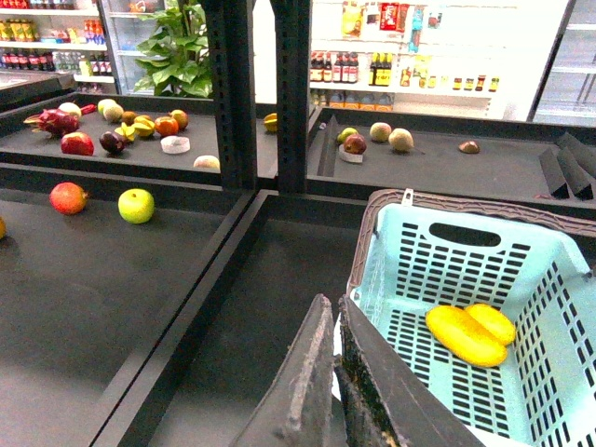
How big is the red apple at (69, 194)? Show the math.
Physical size ≈ 8.0 cm
Edges: (61, 212), (75, 184)
Apparent size = √((75 - 61)² + (212 - 184)²) = 31 px
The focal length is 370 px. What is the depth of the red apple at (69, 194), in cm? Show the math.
Depth = focal length × physical size / apparent size = 370 × 8.0 / 31 = 95.5 cm
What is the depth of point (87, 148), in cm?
125.6
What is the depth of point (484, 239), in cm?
59.5
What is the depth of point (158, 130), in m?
1.470
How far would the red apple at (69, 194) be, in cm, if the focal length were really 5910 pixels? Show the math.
Depth = focal length × physical size / apparent size = 5910 × 8.0 / 31 = 1525.2 cm
